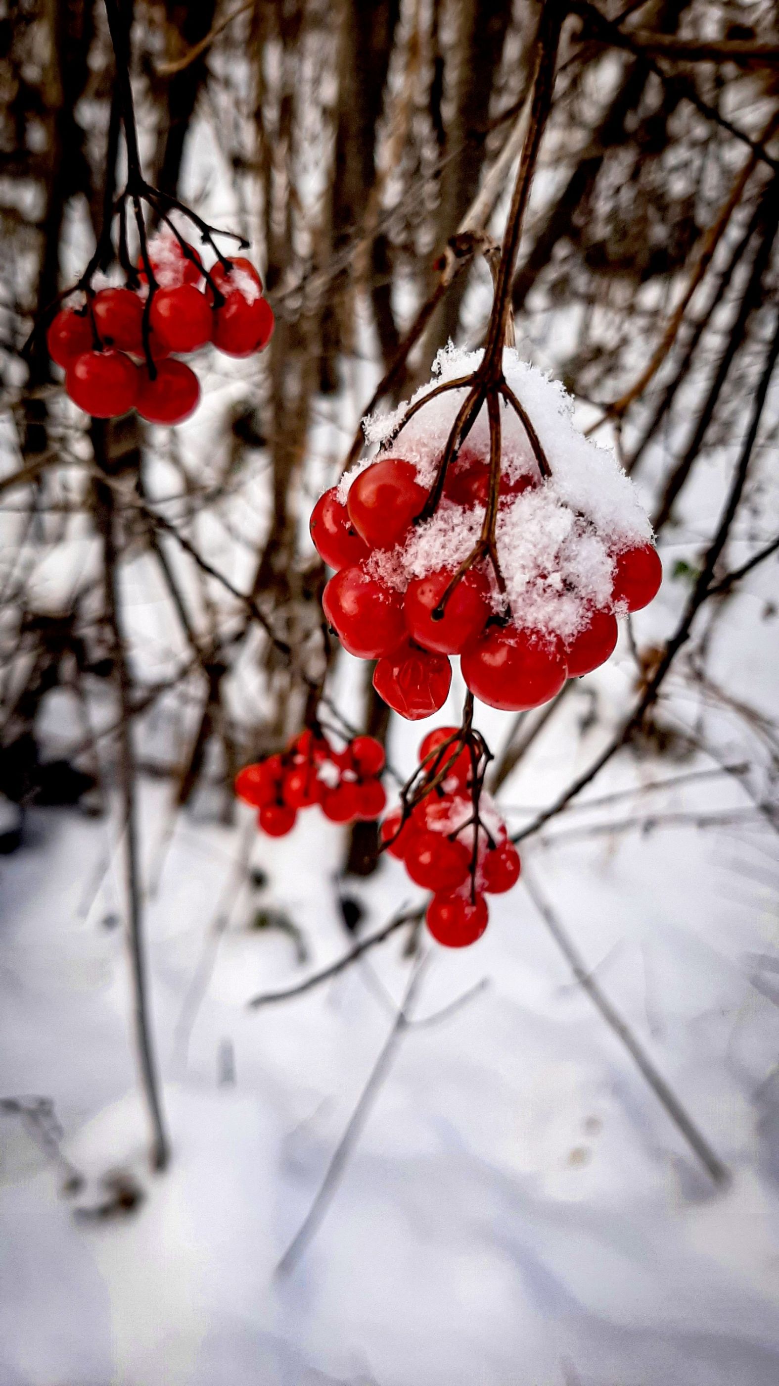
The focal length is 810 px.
Input: Which is nearest the camera out of the red berry at pixel (513, 668) and the twig at pixel (130, 841)? Use a full sentence.
Output: Comparing the red berry at pixel (513, 668) and the twig at pixel (130, 841), the smaller distance from the camera belongs to the red berry.
Input: What's the actual width across the cluster of red berries at pixel (466, 606)? Use a full sentence.
Output: Edge to edge, the cluster of red berries at pixel (466, 606) spans 1.1 in.
Input: Judging from the image, how far is the red berry at pixel (513, 668) from the cluster of red berries at pixel (466, 606)? Use a full sentence.
Output: Between the red berry at pixel (513, 668) and the cluster of red berries at pixel (466, 606), the distance is 0.3 in.
Input: Estimate how far from the lens the cluster of red berries at pixel (466, 606) is. Use a full sentence.
Output: The photo places the cluster of red berries at pixel (466, 606) at a depth of 2.8 in.
